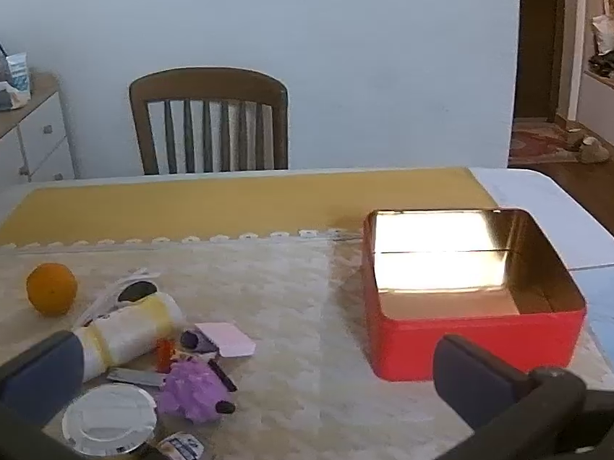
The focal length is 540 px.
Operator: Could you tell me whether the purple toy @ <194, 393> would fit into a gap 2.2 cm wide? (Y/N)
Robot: N
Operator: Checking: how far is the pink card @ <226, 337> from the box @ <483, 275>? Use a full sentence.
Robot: Taking depth into account, the pink card @ <226, 337> and the box @ <483, 275> are 28.8 cm apart.
